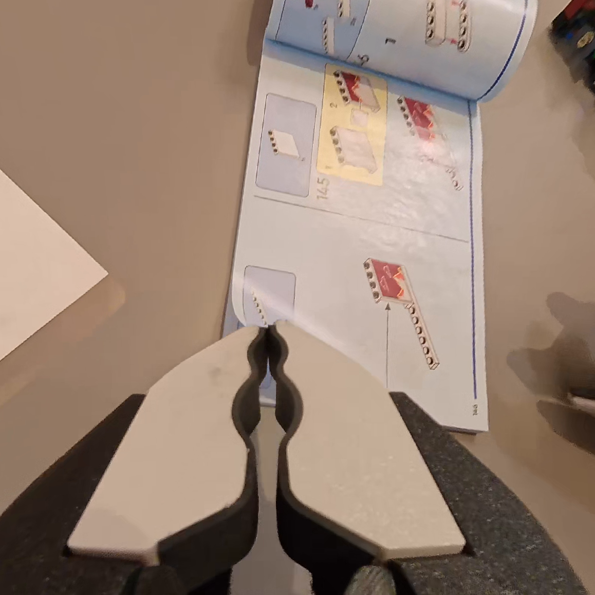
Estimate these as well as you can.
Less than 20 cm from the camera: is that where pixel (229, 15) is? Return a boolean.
false

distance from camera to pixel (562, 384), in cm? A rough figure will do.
Its depth is about 22 cm.

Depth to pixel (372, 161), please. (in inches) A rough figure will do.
Close to 9 in.

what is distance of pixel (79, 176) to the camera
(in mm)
Its depth is about 188 mm.

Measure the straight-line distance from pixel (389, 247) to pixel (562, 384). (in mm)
Approximately 115 mm.

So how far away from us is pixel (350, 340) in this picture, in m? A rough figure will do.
It's about 0.19 m away.

